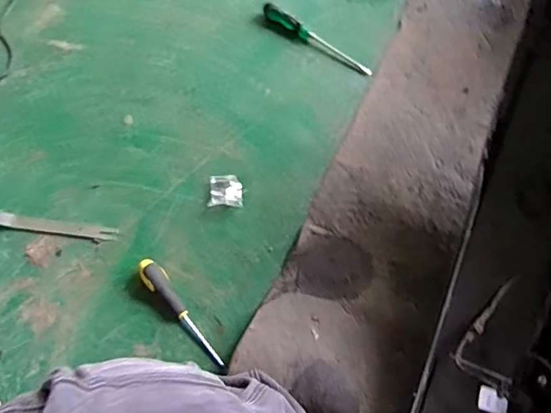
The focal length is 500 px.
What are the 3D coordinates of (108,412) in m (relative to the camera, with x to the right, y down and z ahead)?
(-0.093, 0.115, 0.282)

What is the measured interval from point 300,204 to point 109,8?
61.3 cm

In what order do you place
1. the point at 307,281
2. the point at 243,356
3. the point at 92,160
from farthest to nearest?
the point at 92,160 → the point at 307,281 → the point at 243,356

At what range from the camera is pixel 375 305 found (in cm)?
79.1

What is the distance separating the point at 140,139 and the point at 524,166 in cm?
66.3

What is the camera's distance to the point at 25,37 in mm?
1053

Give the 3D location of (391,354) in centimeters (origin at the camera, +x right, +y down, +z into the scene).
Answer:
(17.4, 22.4, 76.0)

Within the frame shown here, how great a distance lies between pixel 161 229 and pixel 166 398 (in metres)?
0.539

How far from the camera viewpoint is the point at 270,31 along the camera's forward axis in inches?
40.86

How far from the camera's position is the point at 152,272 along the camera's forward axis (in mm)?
803

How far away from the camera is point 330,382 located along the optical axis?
2.352 feet

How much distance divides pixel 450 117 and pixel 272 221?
392mm

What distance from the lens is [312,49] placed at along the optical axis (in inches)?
40.01

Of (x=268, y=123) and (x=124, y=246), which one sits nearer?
(x=124, y=246)

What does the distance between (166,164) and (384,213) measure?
1.305ft

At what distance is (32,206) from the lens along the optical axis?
877 mm

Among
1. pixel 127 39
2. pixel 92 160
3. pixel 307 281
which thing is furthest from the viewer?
pixel 127 39

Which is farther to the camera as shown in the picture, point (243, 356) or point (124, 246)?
point (124, 246)

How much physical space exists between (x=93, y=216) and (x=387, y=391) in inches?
21.91

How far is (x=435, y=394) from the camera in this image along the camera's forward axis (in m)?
0.744

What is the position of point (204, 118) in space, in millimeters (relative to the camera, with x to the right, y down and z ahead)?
(-135, -167, 956)

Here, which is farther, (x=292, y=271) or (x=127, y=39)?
(x=127, y=39)

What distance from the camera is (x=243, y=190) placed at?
0.885m
